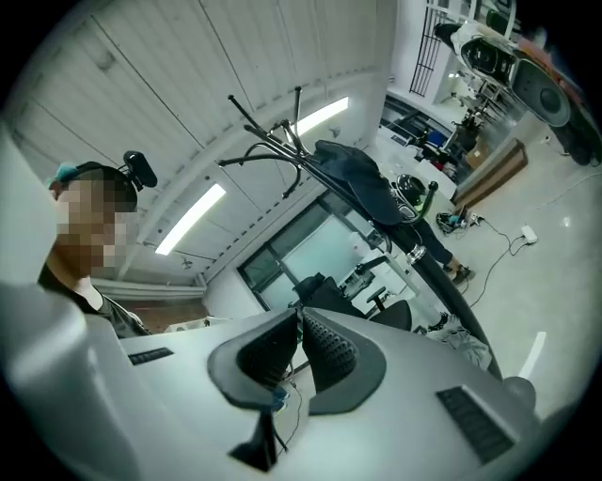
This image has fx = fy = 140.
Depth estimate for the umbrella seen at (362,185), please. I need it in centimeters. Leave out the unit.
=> 25.6
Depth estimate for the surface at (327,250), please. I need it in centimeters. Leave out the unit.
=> 308.6
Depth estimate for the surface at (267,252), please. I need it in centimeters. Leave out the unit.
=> 328.8
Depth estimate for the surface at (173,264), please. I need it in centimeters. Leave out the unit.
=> 206.3
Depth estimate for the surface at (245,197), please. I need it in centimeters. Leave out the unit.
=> 230.2
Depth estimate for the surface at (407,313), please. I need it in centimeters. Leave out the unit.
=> 87.2
